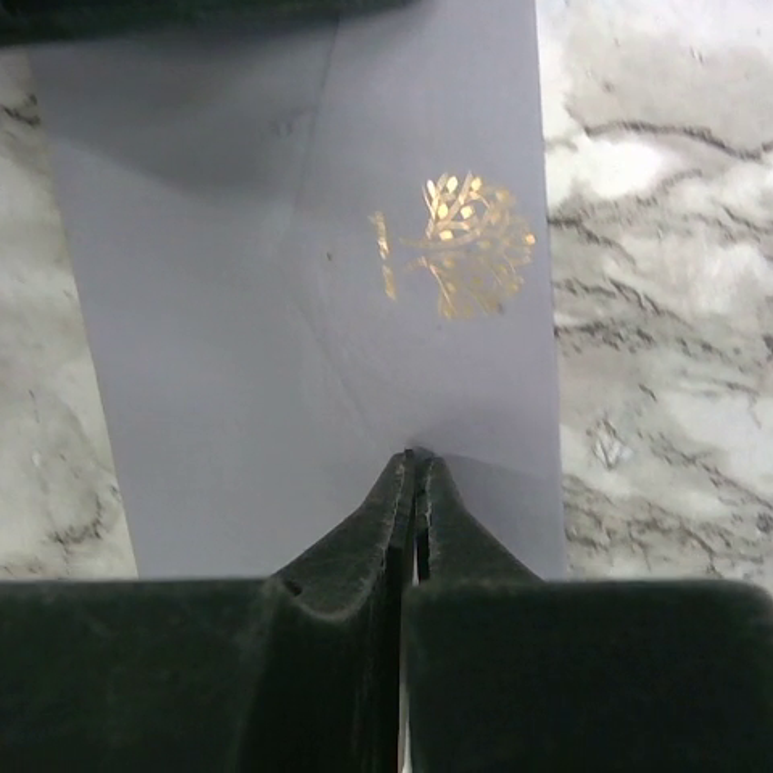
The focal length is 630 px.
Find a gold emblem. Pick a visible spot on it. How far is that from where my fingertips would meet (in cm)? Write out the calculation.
Where the fingertips would meet: pixel (424, 473), depth: about 14.9 cm
Gold emblem: pixel (453, 245), depth: about 14.1 cm
Ahead = object depth - fingertip depth = 14.1 - 14.9 = -0.8 cm
Right of the fingertips: about 0.7 cm
Down from the fingertips: about -5.2 cm
Total distance = sqrt(ahead^2 + right^2 + down^2) = sqrt((-0.8)^2 + 0.7^2 + (-5.2)^2) = 5.3 cm
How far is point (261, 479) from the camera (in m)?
0.157
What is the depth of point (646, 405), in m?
0.147
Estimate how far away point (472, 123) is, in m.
0.135
